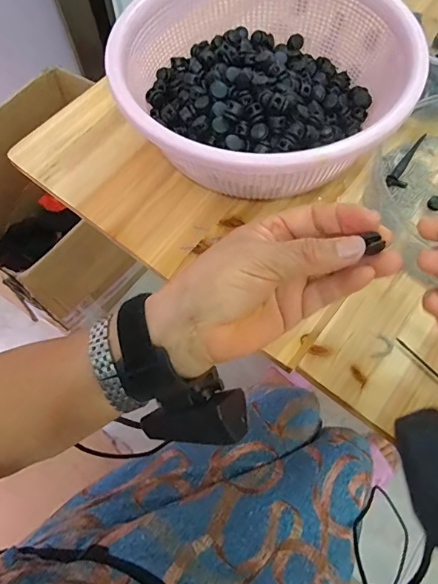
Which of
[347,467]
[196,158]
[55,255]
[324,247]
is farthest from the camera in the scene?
[55,255]

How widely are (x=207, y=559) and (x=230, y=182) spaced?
0.36m

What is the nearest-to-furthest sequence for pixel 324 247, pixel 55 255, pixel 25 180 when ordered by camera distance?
pixel 324 247 → pixel 55 255 → pixel 25 180

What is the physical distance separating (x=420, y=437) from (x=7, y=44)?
4.861 ft

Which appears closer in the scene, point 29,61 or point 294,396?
point 294,396

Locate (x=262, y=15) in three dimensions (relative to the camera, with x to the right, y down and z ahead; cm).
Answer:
(5.8, -36.3, 54.6)

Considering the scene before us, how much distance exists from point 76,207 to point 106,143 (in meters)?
0.09

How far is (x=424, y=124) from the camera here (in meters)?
0.46

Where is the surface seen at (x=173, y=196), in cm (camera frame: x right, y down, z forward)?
(-4.6, -9.8, 43.6)

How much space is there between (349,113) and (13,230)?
1.14 metres

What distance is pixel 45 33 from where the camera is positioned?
1.29 m

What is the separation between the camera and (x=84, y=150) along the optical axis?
46.8 cm

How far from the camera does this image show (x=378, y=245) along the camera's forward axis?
242 mm

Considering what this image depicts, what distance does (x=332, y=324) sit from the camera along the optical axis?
1.209ft

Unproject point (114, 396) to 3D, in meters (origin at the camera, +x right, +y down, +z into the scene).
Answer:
(-0.064, 0.064, 0.265)

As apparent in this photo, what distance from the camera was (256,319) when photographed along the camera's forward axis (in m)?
0.26

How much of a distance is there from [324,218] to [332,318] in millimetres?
135

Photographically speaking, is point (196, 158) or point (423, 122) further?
point (423, 122)

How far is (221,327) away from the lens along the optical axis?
0.25 meters

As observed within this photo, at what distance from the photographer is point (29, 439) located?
0.28 metres

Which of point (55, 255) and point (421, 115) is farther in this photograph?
point (55, 255)

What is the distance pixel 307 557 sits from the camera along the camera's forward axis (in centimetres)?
48.6

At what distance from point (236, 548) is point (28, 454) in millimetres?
271
